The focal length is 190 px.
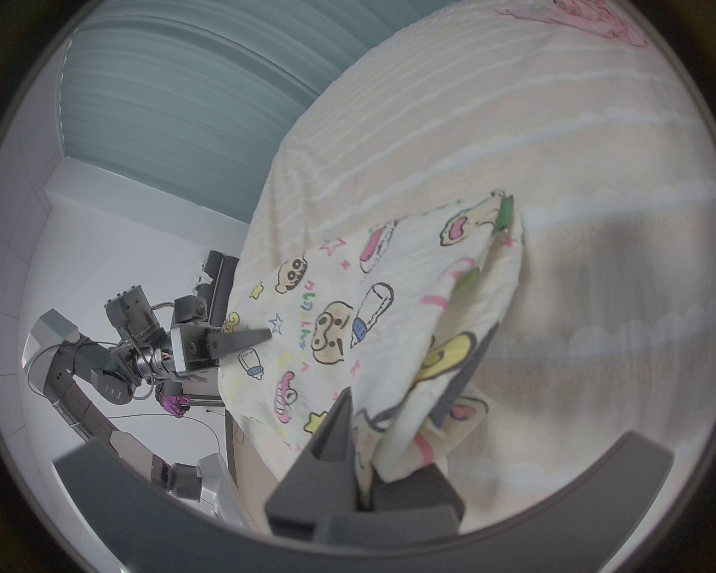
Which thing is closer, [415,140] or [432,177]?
[432,177]

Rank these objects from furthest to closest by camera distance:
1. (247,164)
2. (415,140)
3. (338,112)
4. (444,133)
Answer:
(247,164), (338,112), (415,140), (444,133)

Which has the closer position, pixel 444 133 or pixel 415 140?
pixel 444 133

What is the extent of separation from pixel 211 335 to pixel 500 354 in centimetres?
25.2

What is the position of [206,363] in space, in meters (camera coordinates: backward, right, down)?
(-0.167, -0.164, 0.083)

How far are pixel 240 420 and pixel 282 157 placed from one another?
988 mm

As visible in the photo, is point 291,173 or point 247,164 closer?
point 291,173

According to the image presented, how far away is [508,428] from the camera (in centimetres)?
6.7

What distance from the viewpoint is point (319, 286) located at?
0.663 ft

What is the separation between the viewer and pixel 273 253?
376 millimetres

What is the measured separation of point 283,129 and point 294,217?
50.40 inches

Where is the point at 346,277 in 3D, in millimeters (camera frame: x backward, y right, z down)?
(-193, -11, -9)

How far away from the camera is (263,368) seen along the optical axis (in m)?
0.193

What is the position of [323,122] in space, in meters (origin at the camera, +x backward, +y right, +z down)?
(-0.494, -0.107, -0.524)

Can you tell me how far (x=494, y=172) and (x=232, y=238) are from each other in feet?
7.797

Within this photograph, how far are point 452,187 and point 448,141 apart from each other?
0.063m

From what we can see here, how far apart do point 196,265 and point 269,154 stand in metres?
1.362

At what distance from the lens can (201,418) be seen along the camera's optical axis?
146.9 centimetres

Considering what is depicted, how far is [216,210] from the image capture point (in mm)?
1800

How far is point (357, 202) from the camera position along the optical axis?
0.752 ft

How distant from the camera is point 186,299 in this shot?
0.187 metres

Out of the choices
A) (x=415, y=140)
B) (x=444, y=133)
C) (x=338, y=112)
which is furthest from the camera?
(x=338, y=112)

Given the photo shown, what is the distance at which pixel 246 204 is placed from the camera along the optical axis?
1.788 meters
